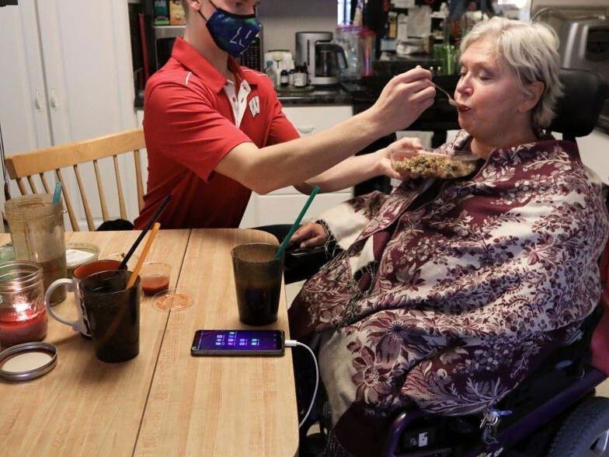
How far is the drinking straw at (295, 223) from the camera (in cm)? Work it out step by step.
Endpoints: (318, 186), (276, 259)
Actual size ≈ 14.6 cm
Size in pixels = √((318 - 276)² + (259 - 186)²) = 84 px
Focal length ≈ 650 px
Distance from the camera = focal length × actual size / size in pixels = 650 × 14.6 / 84 = 113.0 cm
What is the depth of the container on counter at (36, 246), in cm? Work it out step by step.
Endpoints: (35, 194), (46, 287)
Actual size ≈ 18.3 cm
Size in pixels = √((46 - 35)² + (287 - 194)²) = 94 px
Distance from the camera = focal length × actual size / size in pixels = 650 × 18.3 / 94 = 126.5 cm
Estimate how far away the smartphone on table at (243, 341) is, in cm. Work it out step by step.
Endpoints: (191, 343), (285, 343)
Actual size ≈ 15.1 cm
Size in pixels = 285 - 191 = 94 px
Distance from the camera = focal length × actual size / size in pixels = 650 × 15.1 / 94 = 104.4 cm
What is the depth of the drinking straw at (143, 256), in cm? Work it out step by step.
Endpoints: (157, 222), (127, 290)
Actual size ≈ 11.3 cm
Size in pixels = √((157 - 127)² + (290 - 222)²) = 74 px
Distance from the camera = focal length × actual size / size in pixels = 650 × 11.3 / 74 = 99.3 cm
